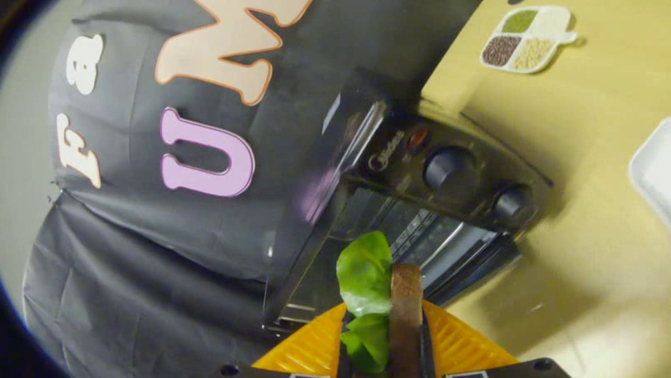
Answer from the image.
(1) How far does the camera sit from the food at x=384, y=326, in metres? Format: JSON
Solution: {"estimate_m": 0.103}
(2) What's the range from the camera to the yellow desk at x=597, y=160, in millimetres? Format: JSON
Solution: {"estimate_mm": 152}
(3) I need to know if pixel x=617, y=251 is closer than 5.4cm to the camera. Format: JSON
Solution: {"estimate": false}
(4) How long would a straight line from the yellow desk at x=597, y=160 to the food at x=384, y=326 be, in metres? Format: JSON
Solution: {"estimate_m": 0.231}
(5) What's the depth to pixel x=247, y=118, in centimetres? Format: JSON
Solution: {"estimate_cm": 63.4}
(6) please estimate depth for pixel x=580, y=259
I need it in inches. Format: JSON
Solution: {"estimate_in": 5.7}
